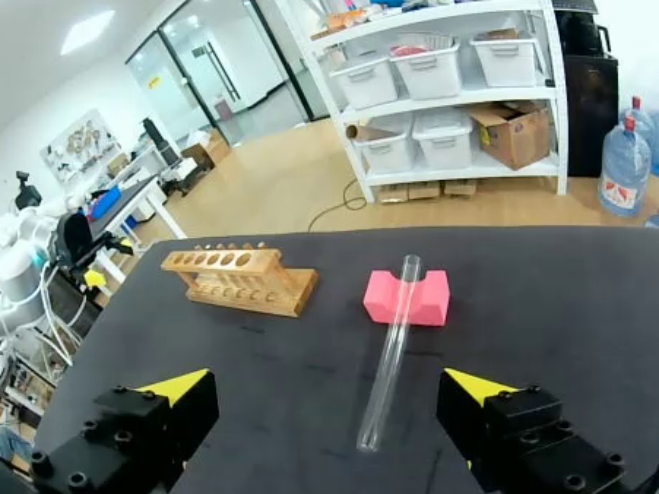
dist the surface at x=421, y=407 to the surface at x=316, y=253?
27.3 cm
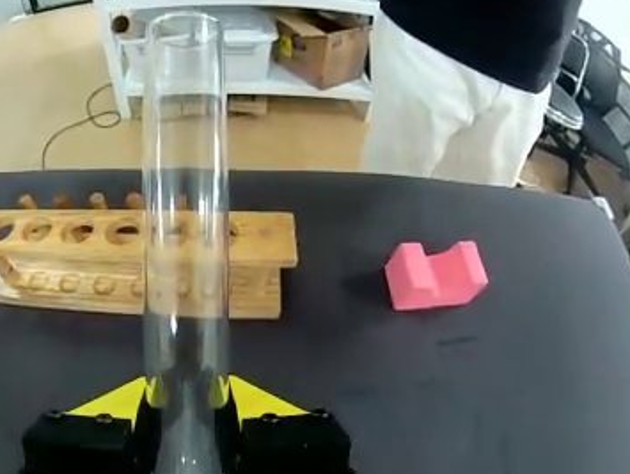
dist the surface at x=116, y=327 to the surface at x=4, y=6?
414.4 cm
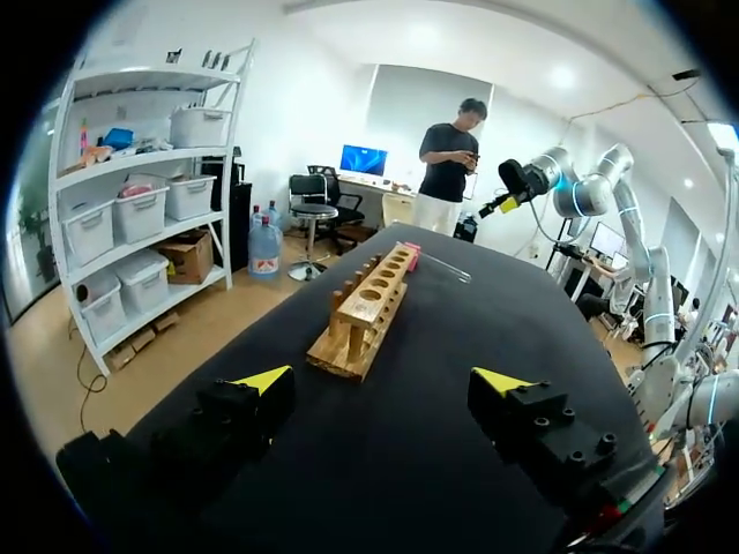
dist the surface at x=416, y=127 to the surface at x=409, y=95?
48.2 cm
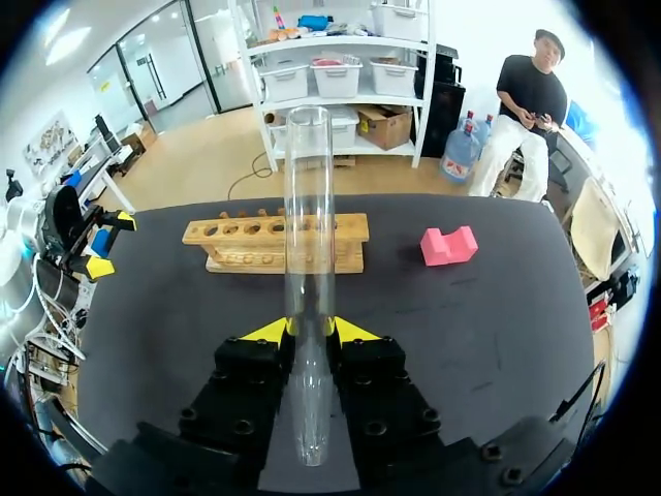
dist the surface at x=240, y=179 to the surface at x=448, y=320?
178.6 cm
